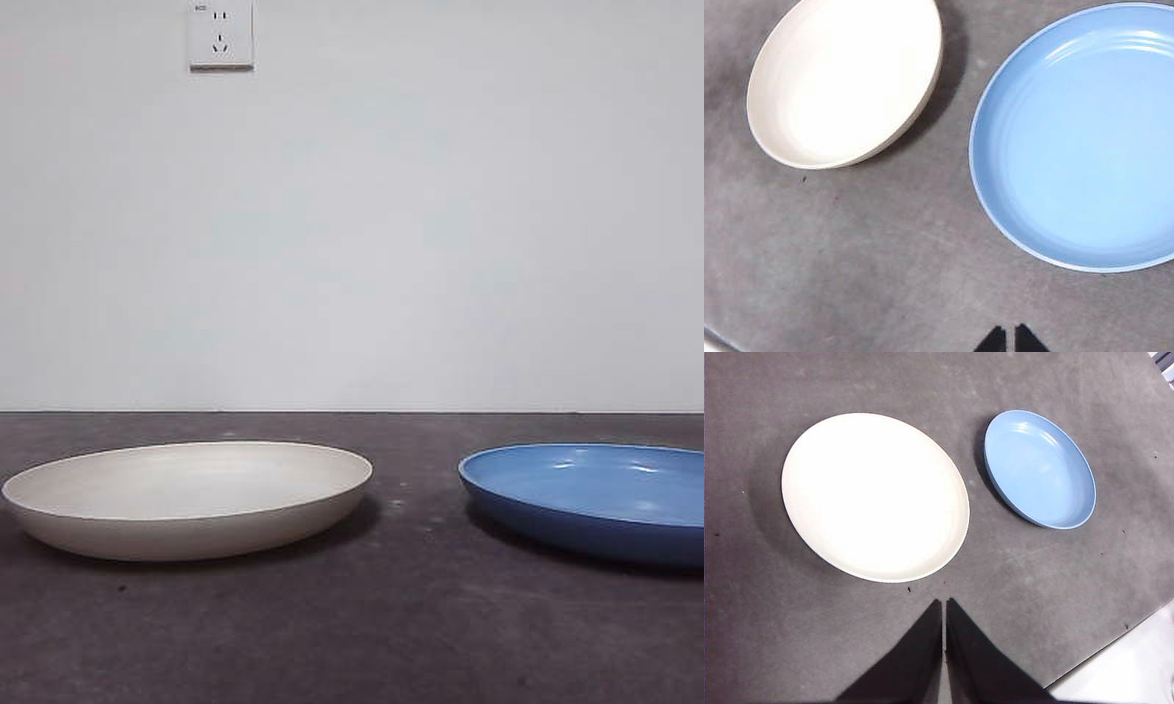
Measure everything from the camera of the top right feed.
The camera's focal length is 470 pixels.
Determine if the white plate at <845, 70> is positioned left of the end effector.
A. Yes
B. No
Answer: A
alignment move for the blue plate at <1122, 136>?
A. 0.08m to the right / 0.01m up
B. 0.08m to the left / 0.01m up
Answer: A
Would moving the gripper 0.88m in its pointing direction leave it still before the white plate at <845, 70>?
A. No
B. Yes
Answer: A
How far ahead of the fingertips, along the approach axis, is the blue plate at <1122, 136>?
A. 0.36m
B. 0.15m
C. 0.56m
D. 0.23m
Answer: D
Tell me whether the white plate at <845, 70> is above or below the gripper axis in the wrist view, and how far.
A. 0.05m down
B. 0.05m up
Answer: B
